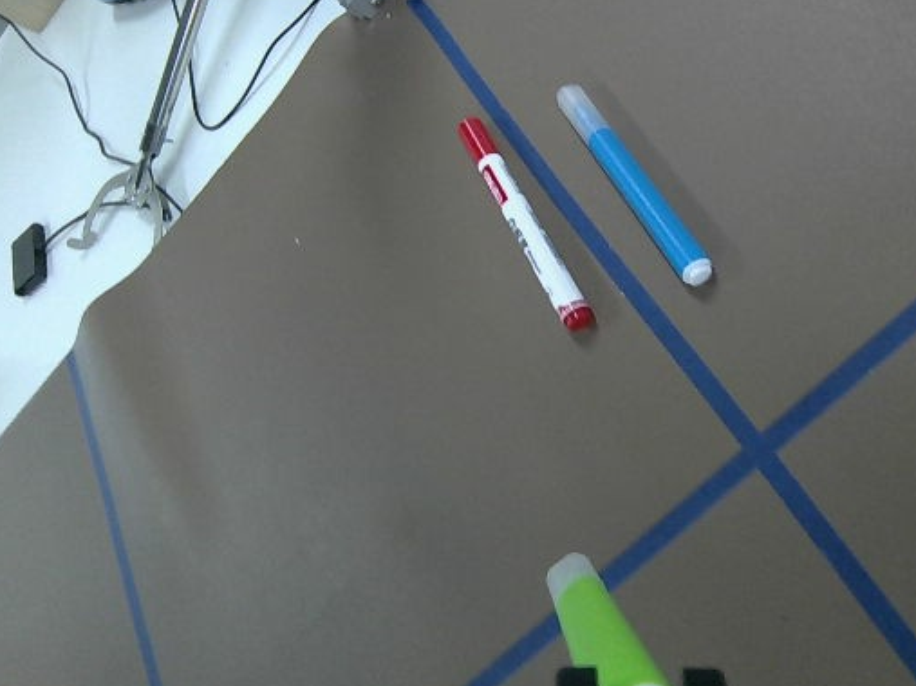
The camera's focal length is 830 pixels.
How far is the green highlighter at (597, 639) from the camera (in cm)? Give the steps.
True size: about 1.5 cm
Edge pixels: (571, 657), (626, 622)
Size in pixels = sqrt((626 - 571)^2 + (657 - 622)^2) = 65 px
Distance from the camera = focal length * true size / size in pixels = 830 * 1.5 / 65 = 19.2 cm
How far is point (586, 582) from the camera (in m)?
0.21
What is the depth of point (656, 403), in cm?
38.9
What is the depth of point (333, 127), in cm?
55.8
